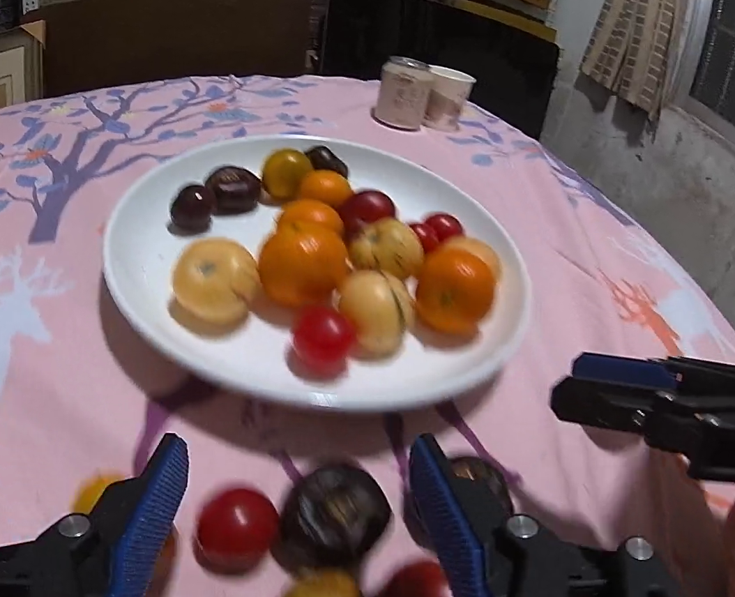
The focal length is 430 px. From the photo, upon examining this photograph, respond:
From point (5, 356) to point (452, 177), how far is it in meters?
0.424

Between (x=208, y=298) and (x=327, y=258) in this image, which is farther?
(x=327, y=258)

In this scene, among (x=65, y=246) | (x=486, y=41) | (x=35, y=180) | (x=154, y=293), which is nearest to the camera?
(x=154, y=293)

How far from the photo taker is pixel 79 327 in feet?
0.628

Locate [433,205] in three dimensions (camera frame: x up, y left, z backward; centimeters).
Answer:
(7.3, -5.3, -33.0)

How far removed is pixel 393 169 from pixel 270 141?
0.102 m

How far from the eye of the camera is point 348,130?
0.485 metres

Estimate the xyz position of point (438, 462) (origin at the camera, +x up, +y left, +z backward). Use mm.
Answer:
(-41, -19, -103)

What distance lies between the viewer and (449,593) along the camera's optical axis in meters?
0.110

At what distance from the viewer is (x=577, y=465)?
0.652 feet

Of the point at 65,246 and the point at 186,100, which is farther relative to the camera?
the point at 186,100

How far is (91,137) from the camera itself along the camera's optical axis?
355mm

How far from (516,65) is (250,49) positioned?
39.50 inches

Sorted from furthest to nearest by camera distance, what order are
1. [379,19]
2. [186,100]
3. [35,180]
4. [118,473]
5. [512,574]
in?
[379,19], [186,100], [35,180], [118,473], [512,574]

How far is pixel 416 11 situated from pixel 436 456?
4.808 feet

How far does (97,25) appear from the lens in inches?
34.70

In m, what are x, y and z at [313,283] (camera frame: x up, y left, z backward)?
(0.007, 0.026, -0.208)

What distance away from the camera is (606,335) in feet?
0.907

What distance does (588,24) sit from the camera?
1.331 meters

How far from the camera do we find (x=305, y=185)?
0.917 feet

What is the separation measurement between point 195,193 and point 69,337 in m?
0.119

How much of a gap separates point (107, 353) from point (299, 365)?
9.8cm

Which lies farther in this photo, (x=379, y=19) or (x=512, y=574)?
(x=379, y=19)
